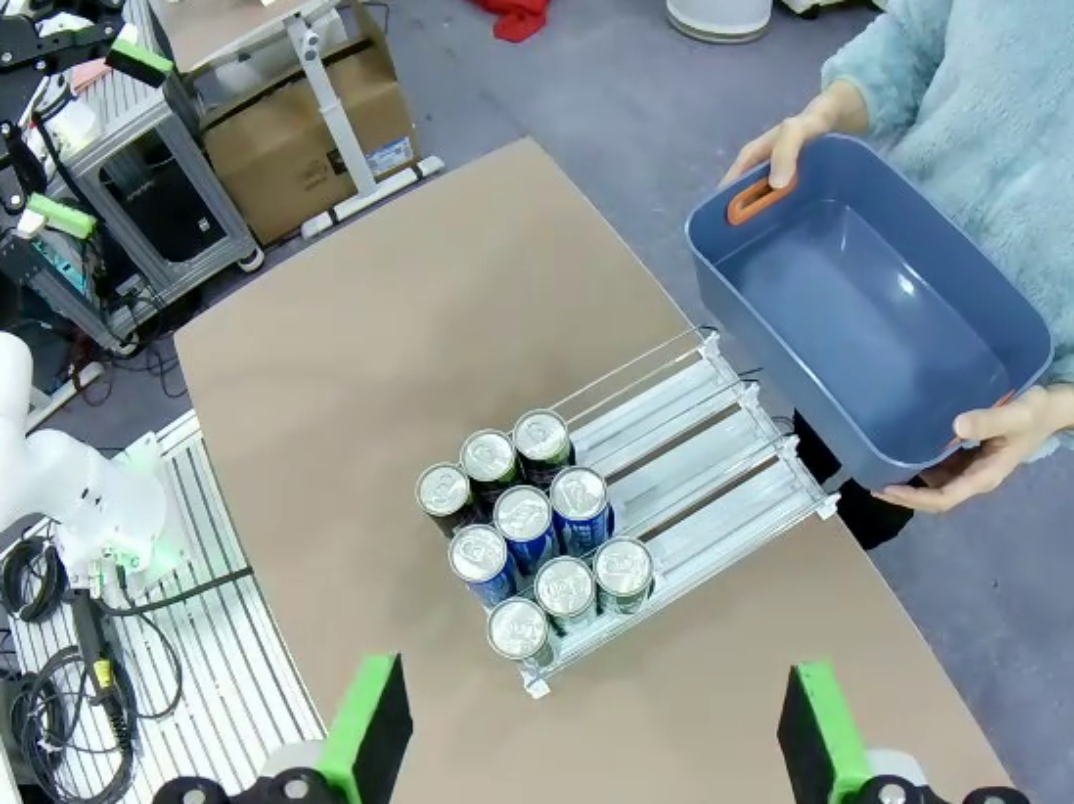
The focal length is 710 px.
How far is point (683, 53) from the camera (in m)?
2.179
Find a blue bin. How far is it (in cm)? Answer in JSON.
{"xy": [873, 313], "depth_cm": 58.2}
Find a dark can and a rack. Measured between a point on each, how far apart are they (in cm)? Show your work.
Dark can: pixel (521, 511), depth: about 61.2 cm
Rack: pixel (709, 480), depth: about 75.8 cm
Offset across the image: about 19.3 cm
Depth offset = 75.8 - 61.2 = 14.6 cm
Distance = sqrt(offset across the image^2 + depth offset^2) = sqrt(19.3^2 + 14.6^2) = 24.2 cm
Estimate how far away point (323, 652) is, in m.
0.722
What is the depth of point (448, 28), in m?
2.311
